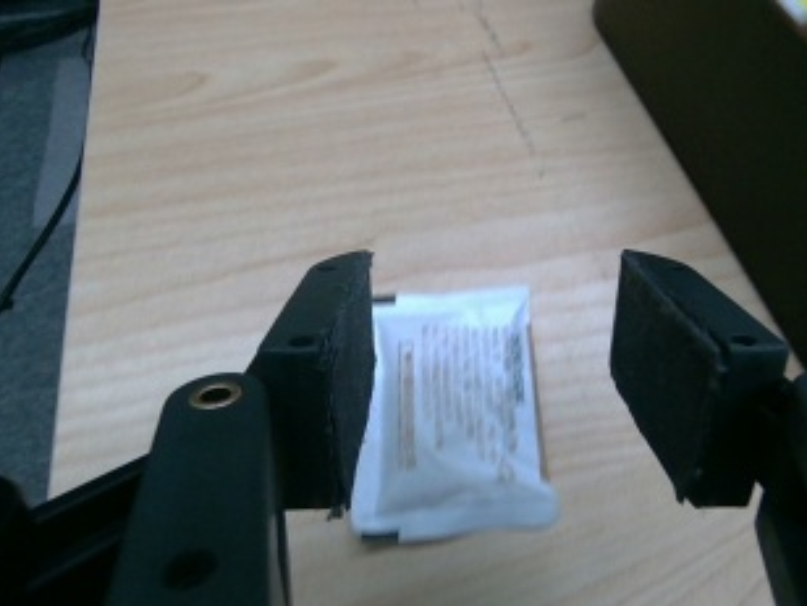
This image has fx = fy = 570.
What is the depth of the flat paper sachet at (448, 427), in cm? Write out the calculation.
Physical span ≈ 6.5 cm
Edge pixels: (438, 295), (456, 533)
Span in pixels = √((456 - 438)² + (533 - 295)²) = 239 px
Depth = focal length × physical span / span in pixels = 570 × 6.5 / 239 = 15.5 cm
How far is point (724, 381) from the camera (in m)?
0.075
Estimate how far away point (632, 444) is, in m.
0.151
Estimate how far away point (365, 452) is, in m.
0.143
